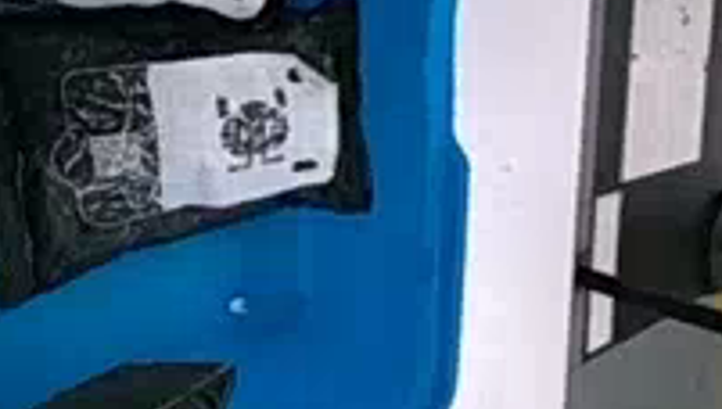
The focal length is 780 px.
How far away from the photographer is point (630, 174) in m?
1.892

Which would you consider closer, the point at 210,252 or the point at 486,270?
the point at 210,252

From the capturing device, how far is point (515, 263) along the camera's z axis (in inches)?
17.64

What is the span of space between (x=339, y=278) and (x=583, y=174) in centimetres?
152.0

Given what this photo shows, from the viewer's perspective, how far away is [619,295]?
5.555 feet

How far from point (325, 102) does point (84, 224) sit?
8.8 centimetres

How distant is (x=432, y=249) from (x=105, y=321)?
0.124 metres

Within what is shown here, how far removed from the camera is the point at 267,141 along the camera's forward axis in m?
0.289

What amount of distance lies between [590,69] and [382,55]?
4.948 ft

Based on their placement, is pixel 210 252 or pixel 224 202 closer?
pixel 224 202

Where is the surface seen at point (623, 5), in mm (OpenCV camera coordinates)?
(609, -466, 1715)

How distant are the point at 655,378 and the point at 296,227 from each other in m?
2.091

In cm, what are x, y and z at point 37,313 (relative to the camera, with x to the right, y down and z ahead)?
(-11.0, 3.7, 30.3)

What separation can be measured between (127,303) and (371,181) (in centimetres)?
10.2

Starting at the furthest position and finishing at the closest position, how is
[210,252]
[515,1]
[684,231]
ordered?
[684,231] > [515,1] > [210,252]

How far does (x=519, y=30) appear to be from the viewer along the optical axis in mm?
408

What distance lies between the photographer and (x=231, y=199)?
0.293 meters

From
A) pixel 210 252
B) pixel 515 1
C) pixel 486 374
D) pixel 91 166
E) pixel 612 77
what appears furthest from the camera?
pixel 612 77

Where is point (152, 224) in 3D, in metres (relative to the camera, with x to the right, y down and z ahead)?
(-0.068, 0.006, 0.284)

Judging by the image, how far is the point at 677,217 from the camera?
2.093 m

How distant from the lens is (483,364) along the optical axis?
1.471 feet

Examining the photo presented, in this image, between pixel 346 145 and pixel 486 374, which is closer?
pixel 346 145

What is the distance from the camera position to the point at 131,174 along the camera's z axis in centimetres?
27.0
